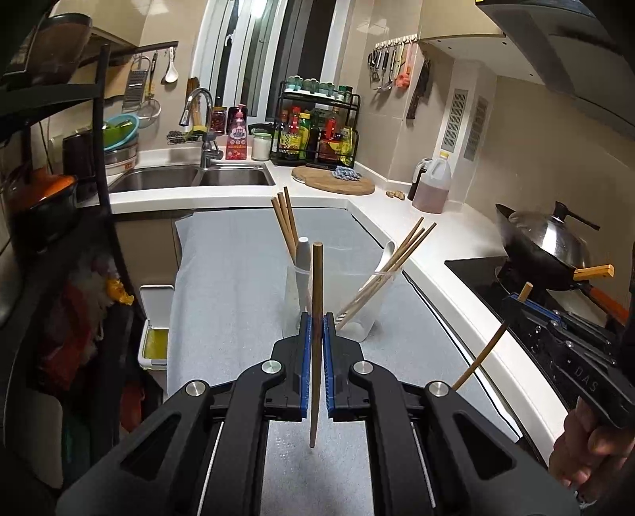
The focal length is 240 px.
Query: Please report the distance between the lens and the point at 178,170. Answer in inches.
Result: Measured from the camera, the point at 178,170 is 38 inches away.
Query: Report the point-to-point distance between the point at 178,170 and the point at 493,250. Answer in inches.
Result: Measured in 3D, the distance from the point at 178,170 to the point at 493,250 is 53 inches.
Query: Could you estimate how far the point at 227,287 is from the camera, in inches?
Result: Looking through the camera, the point at 227,287 is about 18 inches away.
